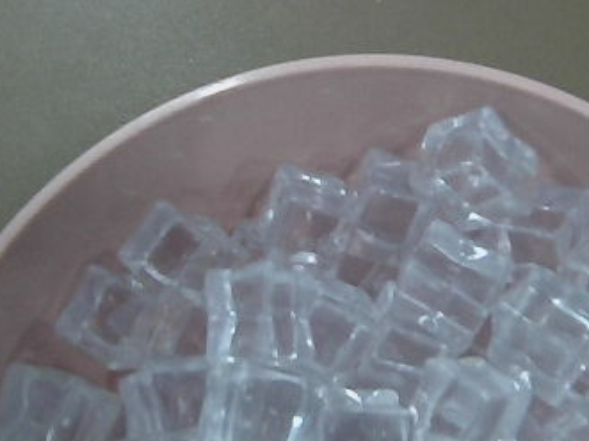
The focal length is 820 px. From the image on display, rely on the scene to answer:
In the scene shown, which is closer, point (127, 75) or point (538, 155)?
point (538, 155)

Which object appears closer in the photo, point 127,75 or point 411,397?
point 411,397

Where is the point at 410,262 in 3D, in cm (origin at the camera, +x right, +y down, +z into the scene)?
(3.1, 1.1, 21.6)

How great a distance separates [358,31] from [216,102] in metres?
0.129

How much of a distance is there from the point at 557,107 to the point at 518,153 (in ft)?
0.054

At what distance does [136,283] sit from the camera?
21.7 cm

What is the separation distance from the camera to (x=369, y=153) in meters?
0.219

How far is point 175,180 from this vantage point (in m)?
0.211

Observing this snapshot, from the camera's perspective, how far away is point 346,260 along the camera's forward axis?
0.718ft

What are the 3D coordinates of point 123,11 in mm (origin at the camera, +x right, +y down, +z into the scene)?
(-64, -78, 309)

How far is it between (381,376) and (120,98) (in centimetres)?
14.8

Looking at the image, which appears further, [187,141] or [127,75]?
[127,75]

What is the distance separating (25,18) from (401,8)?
0.459 feet

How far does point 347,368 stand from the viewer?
0.688 feet

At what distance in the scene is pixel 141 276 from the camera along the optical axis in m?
0.217

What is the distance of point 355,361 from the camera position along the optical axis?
8.29 inches

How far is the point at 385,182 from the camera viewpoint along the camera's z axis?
8.57 inches

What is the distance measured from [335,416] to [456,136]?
0.076 m

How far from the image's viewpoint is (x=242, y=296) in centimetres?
21.2

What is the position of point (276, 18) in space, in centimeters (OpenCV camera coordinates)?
(-0.7, -7.6, 30.9)

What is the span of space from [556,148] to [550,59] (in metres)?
0.118
